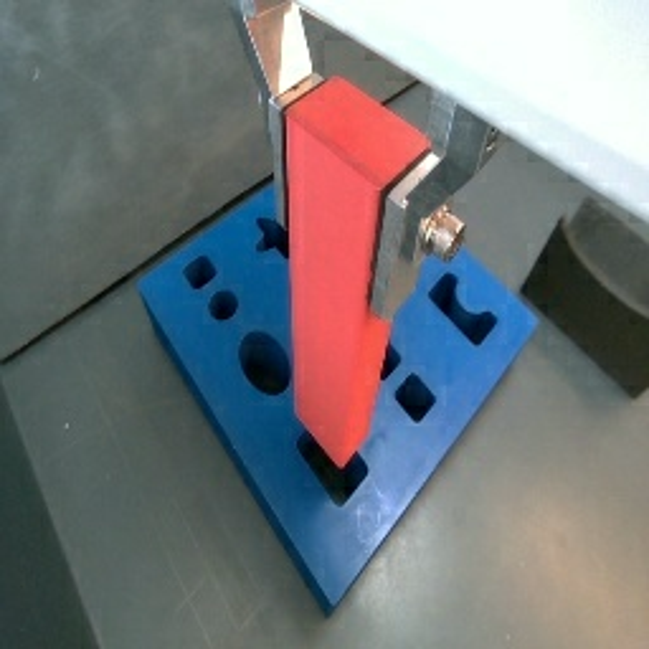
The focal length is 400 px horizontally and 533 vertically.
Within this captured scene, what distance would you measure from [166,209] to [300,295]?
0.259 metres

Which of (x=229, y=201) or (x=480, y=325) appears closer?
(x=480, y=325)

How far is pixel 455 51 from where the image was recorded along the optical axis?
2.79 inches

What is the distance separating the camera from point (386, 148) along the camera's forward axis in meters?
0.122

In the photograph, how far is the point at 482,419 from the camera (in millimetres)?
327

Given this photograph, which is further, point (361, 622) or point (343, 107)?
point (361, 622)

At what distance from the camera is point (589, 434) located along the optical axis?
32.6 centimetres

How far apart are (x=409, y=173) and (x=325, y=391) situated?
0.345 feet

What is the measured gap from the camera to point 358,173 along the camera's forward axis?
4.61 inches

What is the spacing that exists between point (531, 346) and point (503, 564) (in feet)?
0.507

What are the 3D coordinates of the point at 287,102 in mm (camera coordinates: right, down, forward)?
(-10, -56, 132)

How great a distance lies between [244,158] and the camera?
417 millimetres

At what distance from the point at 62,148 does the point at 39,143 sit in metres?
0.016

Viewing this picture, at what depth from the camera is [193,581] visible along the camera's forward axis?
0.265 m

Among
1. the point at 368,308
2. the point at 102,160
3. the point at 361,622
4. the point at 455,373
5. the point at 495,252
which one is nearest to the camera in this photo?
the point at 368,308

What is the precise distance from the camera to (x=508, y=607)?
26.7 cm

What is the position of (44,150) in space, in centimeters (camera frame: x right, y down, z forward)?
(-22.6, -11.0, 32.6)

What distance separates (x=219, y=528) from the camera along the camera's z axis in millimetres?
281

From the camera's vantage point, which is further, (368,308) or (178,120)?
(178,120)

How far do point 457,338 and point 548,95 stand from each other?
24.9 cm

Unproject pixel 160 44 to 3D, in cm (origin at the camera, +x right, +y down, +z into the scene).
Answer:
(-14.4, -19.6, 36.4)

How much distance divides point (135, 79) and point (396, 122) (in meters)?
0.320

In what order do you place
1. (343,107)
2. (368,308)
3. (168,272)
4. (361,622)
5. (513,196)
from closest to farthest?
(343,107) → (368,308) → (361,622) → (168,272) → (513,196)
